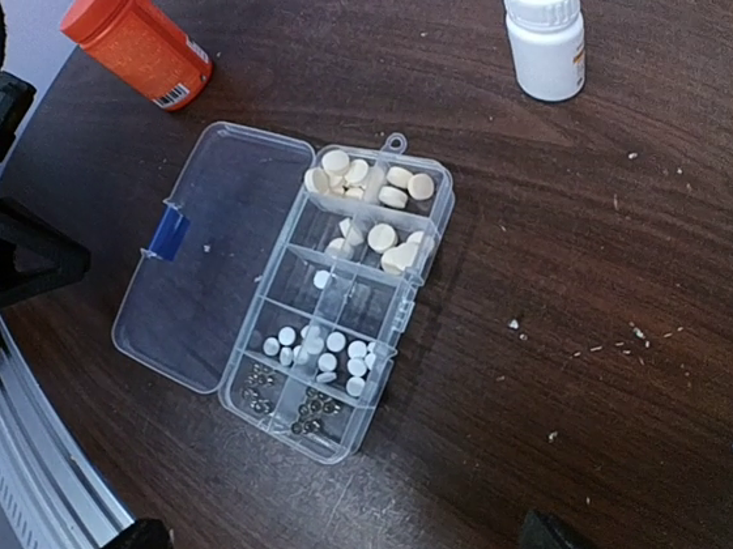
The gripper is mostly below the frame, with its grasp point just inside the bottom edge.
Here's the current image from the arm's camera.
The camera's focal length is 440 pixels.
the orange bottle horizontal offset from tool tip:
Left 13 cm.
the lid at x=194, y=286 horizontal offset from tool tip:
Left 8 cm.
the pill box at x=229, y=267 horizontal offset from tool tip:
Left 6 cm.
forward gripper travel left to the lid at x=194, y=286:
16 cm.
